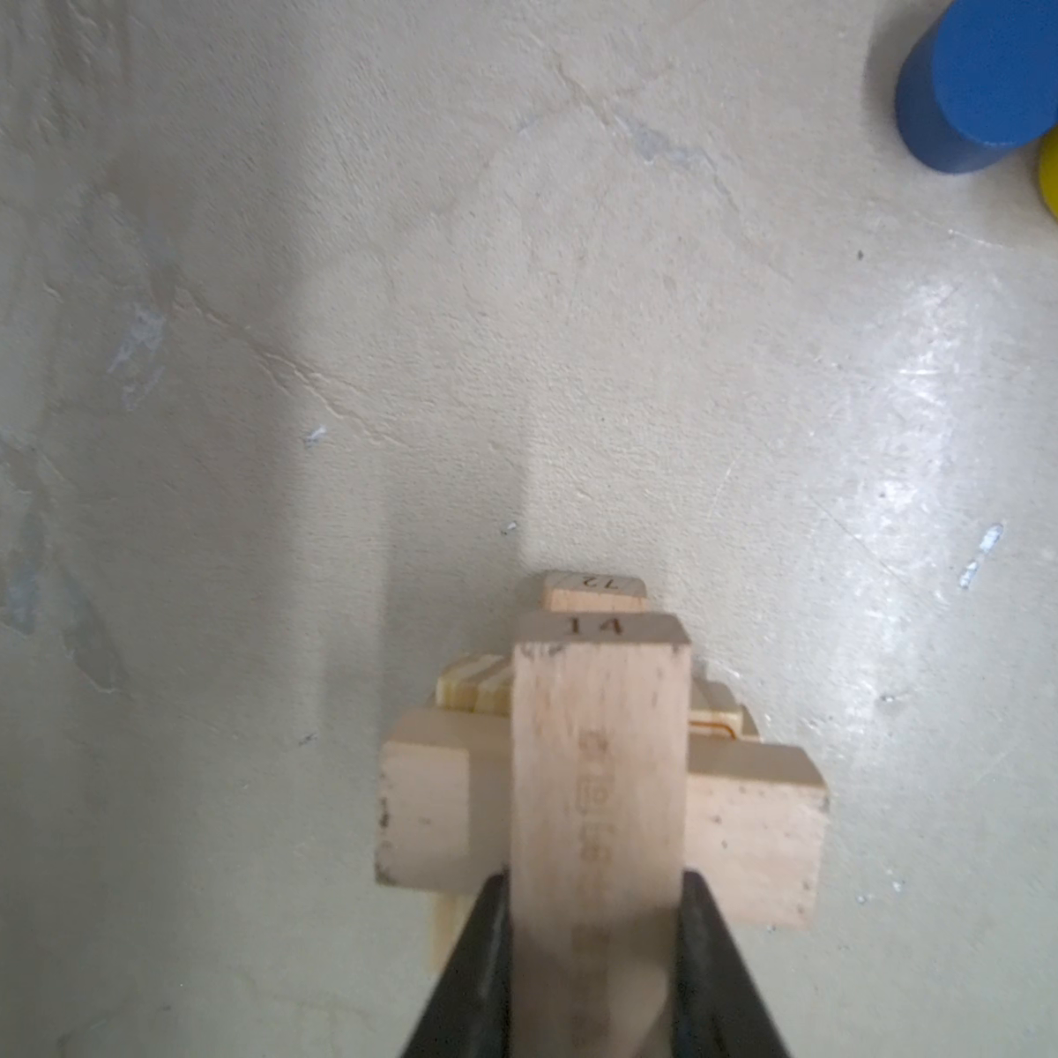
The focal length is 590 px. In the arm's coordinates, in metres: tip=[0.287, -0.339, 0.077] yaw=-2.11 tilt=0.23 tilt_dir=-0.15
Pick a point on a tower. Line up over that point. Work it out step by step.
Tower: pixel (752, 825)
Going straight down, the gripper lands at: (589, 852)
Offset right in the picture ≈ 0.027 m
Offset up in the picture ≈ 0.002 m
Picture right, in the arm's axes = (cos(yaw), sin(yaw)) = (cos(-2.11), sin(-2.11)) = (-0.513, -0.858)
Picture up, in the arm's axes = (-sin(yaw), cos(yaw)) = (0.858, -0.513)
Move = offset right × picture right + offset up × picture up = 0.027 × (-0.513, -0.858) + 0.002 × (0.858, -0.513) = (-0.012, -0.024) m
Goal = tip + move = (0.287, -0.339) + (-0.012, -0.024) = (0.275, -0.363) m
Distance to move = √((-0.012)² + (-0.024)²) = 0.027 m
Lined up before the move (within 0.02 m)? 0.027 ≥ 0.02, so no
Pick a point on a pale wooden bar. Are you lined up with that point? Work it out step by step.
Pale wooden bar: pixel (598, 761)
Going straight down, the gripper lands at: (589, 852)
Offset right in the picture ≈ 0.002 m
Offset up in the picture ≈ 0.022 m
Picture right, in the arm's axes = (cos(yaw), sin(yaw)) = (cos(-2.11), sin(-2.11)) = (-0.513, -0.858)
Picture up, in the arm's axes = (-sin(yaw), cos(yaw)) = (0.858, -0.513)
Move = offset right × picture right + offset up × picture up = 0.002 × (-0.513, -0.858) + 0.022 × (0.858, -0.513) = (0.018, -0.013) m
Goal = tip + move = (0.287, -0.339) + (0.018, -0.013) = (0.305, -0.352) m
Distance to move = √(0.018² + (-0.013)²) = 0.022 m
Lined up (within 0.02 m)? 0.022 ≥ 0.02, so no
